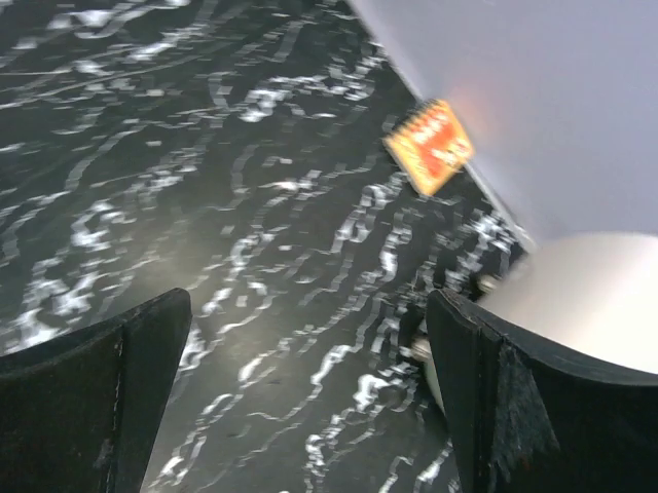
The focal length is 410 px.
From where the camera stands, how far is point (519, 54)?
1.331ft

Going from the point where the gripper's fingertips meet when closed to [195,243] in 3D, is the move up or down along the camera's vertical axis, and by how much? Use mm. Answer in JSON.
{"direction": "up", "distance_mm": 23}

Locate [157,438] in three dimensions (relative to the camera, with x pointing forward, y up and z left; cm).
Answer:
(34.1, -16.0, 14.6)

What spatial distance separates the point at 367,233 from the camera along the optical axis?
448 millimetres

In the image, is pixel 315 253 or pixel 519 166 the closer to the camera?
pixel 315 253

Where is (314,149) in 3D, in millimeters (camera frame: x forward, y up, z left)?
(433, 108, 17)

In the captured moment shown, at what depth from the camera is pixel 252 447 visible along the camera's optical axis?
1.221 feet

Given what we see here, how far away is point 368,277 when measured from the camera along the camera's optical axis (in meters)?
0.44

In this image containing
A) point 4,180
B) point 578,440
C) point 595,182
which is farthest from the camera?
point 595,182

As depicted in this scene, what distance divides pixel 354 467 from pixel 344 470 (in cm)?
1.1

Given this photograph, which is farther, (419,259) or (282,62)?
(419,259)

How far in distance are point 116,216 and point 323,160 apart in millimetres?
209

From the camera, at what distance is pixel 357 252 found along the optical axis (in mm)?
441

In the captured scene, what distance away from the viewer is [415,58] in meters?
0.48

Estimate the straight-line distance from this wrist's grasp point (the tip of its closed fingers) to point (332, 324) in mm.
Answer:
277

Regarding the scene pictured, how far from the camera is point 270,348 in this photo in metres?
0.39

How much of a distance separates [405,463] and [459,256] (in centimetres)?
24.6

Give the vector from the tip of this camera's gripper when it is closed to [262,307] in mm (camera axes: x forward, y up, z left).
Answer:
(242, -39, 57)

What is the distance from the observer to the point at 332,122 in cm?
44.6

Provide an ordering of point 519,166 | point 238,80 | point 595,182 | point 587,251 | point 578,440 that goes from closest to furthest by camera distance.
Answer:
point 578,440 < point 587,251 < point 238,80 < point 595,182 < point 519,166

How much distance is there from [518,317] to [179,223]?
11.94 inches

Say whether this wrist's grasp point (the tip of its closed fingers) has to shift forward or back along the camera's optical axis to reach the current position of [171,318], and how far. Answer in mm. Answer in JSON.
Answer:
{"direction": "back", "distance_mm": 21}

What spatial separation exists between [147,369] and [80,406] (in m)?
0.03

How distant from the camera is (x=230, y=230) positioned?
0.39m

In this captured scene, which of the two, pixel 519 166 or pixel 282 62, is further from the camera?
pixel 519 166

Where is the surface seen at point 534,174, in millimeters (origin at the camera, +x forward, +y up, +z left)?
(492, 93, -250)

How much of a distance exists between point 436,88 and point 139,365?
48.7 cm
